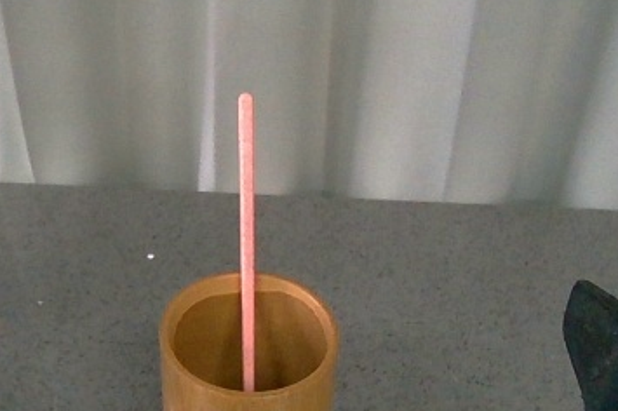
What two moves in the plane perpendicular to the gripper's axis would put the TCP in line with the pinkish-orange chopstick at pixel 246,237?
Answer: 9 mm to the right, then 142 mm down
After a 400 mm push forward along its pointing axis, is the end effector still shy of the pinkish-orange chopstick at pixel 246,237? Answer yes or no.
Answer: no
